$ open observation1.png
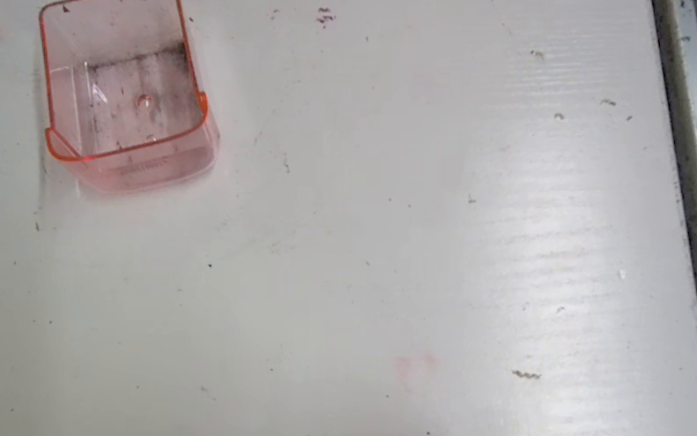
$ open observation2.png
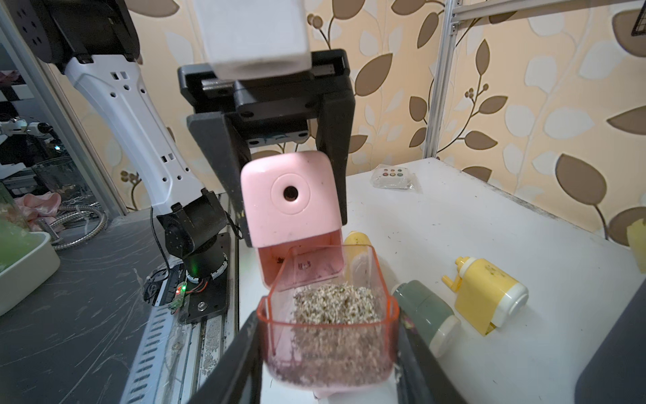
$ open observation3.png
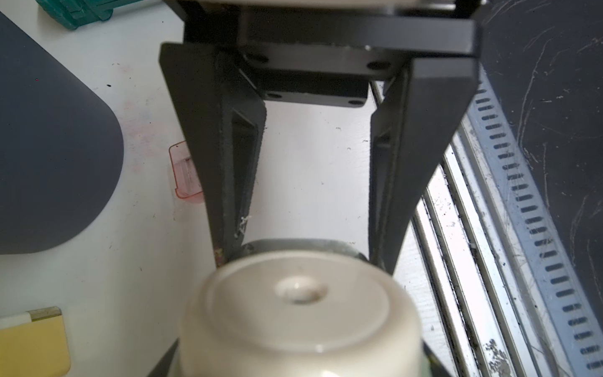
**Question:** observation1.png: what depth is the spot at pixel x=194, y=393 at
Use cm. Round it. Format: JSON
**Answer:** {"value_cm": 21}

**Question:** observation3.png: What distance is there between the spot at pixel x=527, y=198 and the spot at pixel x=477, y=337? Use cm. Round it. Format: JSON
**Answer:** {"value_cm": 14}

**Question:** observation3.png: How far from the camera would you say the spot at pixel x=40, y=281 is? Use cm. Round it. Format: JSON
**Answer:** {"value_cm": 30}

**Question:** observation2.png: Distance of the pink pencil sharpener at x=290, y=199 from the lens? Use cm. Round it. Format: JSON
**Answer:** {"value_cm": 13}

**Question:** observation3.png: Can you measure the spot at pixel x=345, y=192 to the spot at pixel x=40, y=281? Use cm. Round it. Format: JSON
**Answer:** {"value_cm": 34}

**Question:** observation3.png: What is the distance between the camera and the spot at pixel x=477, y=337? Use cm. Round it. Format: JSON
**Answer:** {"value_cm": 27}

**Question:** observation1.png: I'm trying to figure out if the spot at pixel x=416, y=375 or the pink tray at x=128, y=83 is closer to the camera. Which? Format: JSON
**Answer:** {"value": "spot at pixel x=416, y=375"}

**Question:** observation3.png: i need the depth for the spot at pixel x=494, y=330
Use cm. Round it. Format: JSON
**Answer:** {"value_cm": 27}

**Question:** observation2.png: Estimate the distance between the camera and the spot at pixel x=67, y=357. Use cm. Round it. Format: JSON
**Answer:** {"value_cm": 32}

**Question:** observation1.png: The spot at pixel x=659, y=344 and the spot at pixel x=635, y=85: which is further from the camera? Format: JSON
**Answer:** {"value": "spot at pixel x=635, y=85"}

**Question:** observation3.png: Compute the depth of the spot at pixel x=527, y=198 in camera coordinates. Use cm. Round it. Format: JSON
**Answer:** {"value_cm": 29}

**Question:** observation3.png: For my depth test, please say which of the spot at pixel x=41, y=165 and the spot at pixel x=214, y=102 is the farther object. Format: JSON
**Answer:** {"value": "spot at pixel x=41, y=165"}

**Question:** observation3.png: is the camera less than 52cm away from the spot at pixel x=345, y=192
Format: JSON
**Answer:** {"value": true}

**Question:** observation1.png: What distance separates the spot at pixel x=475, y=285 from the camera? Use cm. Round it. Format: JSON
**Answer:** {"value_cm": 22}

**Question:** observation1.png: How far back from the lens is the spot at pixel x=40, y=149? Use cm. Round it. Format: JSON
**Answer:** {"value_cm": 24}

